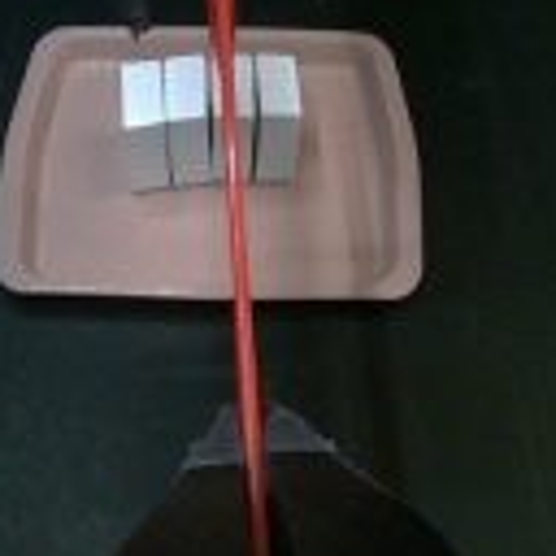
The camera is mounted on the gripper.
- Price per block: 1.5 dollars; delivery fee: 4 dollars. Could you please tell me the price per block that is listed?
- 1.5 dollars
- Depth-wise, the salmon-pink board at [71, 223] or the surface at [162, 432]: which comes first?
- the surface at [162, 432]
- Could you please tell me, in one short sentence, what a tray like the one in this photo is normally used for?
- A tray is normally used for holding or carrying items.
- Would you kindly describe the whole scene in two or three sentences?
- A pinkish tray with rounded corners sits on a dark green surface, with four white blocks standing in a row inside it. A thin red rod or cable runs down the middle of the view, passing in front of the tray. At the bottom is a dark shape with a greyish, translucent-looking edge, which may be part of the gripper.
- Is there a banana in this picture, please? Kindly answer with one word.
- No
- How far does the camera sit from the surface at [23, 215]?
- 0.358 meters
